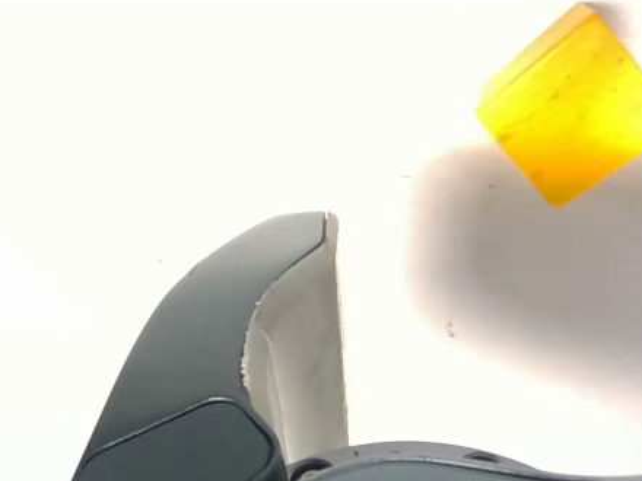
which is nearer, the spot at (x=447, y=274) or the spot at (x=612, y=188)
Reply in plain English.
The nearer to the camera, of the spot at (x=447, y=274) and the spot at (x=612, y=188), is the spot at (x=612, y=188).
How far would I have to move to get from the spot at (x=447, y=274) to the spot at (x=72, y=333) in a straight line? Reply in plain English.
A string stretched from the spot at (x=447, y=274) to the spot at (x=72, y=333) would measure 21.1 centimetres.
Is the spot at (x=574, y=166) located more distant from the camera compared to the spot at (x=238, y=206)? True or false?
False.
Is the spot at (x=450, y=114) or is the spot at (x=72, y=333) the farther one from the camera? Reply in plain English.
Measured from the camera, the farther of the spot at (x=450, y=114) and the spot at (x=72, y=333) is the spot at (x=72, y=333).
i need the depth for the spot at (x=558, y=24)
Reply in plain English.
The spot at (x=558, y=24) sits 17.9 centimetres from the camera.
